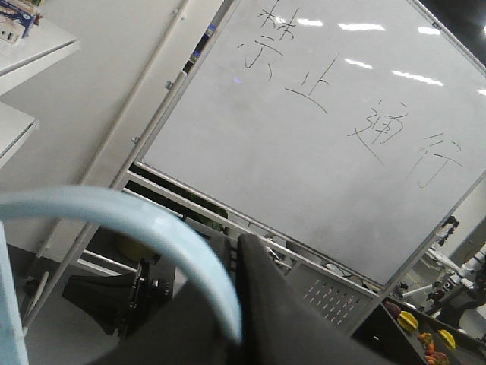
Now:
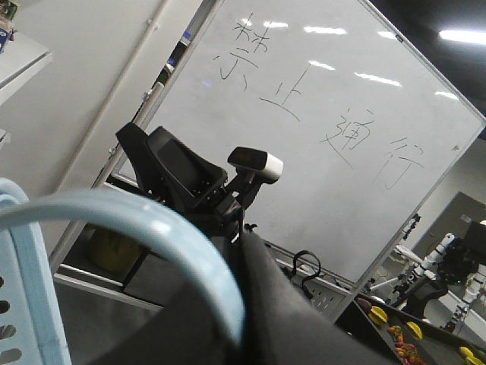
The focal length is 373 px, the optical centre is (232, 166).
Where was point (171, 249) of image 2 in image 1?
on the gripper
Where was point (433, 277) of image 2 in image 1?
[471, 286]
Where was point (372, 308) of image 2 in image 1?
[401, 313]
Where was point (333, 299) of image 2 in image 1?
[359, 301]
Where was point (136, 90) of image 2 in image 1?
[162, 80]
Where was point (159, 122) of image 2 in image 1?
[182, 110]
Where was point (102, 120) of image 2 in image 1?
[128, 110]
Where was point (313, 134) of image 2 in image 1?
[341, 127]
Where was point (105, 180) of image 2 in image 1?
[128, 169]
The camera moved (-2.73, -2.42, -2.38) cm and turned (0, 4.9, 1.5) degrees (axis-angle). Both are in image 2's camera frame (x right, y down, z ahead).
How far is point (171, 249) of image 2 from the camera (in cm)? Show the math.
Same point in image 1: it moves with the camera, so can't triangulate
Depth ≈ 7.0 cm
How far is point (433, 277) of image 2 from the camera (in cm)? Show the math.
Same point in image 1: (471, 286)
Lens distortion: small
Corrected for the turn = (471, 286) rotated by (0, -4.9, -1.5) degrees = (431, 275)
Disparity in x = 431 − 433 = -2 px, too small to triangulate
Depth ≈ 252.7 cm
